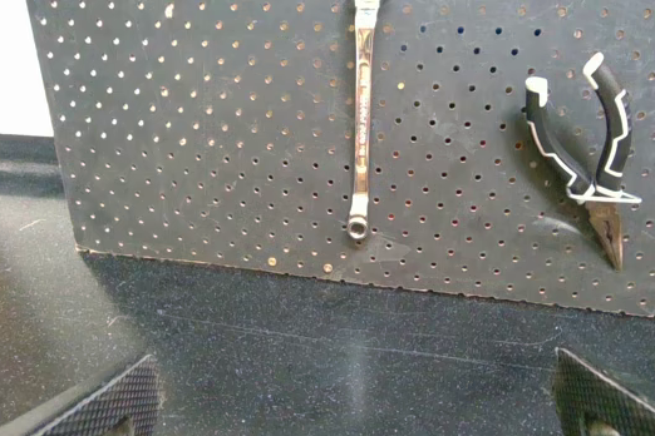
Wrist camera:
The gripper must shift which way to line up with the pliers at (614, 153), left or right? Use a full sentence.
With respect to the fingers, the pliers at (614, 153) is located on the right.
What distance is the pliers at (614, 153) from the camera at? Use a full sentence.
The pliers at (614, 153) lies at roughly 10.6 in from the camera.
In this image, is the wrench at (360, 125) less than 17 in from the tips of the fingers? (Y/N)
Y
